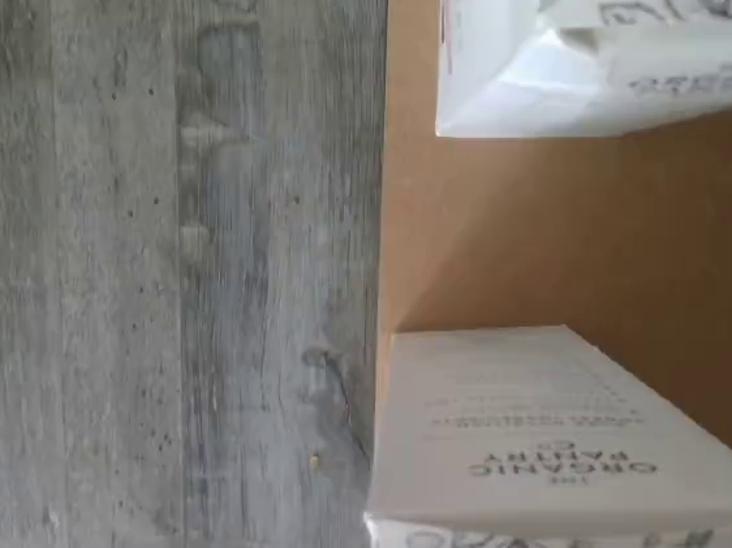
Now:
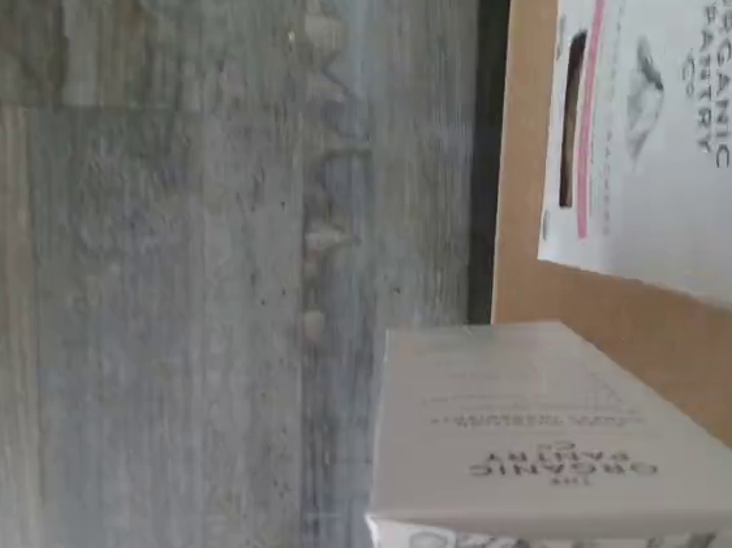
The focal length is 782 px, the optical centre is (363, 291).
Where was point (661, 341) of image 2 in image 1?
[601, 244]
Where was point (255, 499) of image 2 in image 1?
[129, 451]
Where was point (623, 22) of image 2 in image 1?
out of view
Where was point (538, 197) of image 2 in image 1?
[434, 51]
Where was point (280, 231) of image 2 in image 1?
[149, 124]
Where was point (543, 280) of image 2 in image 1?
[444, 164]
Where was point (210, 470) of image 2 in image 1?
[73, 416]
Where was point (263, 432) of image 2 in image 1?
[136, 371]
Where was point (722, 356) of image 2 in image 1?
[684, 263]
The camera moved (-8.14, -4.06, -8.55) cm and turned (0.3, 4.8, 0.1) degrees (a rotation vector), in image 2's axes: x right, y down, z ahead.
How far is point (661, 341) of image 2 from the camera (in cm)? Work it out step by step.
Same point in image 1: (601, 244)
Lens distortion: small
Without the rotation = (601, 244) rotated by (-0.3, -4.8, -0.1) degrees = (531, 249)
Shift in x = 531 - 661 = -130 px
Pixels from centre = 531 - 363 = 168 px
Depth = (focal length · move right - pixels from centre · move ahead) / shift = (782 · (-8.14) - 168 · (-8.55)) / (-130) = (-6365.48 - (-1436.4)) / (-130) = -4929.08 / (-130) = 37.9 cm
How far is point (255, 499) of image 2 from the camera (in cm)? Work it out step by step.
Same point in image 1: (129, 451)
Lens distortion: small
Without the rotation = (129, 451) rotated by (-0.3, -4.8, -0.1) degrees = (56, 461)
Shift in x = 56 - 255 = -199 px
Pixels from centre = 56 - 363 = -307 px
Depth = (focal length · move right - pixels from centre · move ahead) / shift = (782 · (-8.14) - (-307) · (-8.55)) / (-199) = (-6365.48 - 2624.85) / (-199) = -8990.33 / (-199) = 45.2 cm
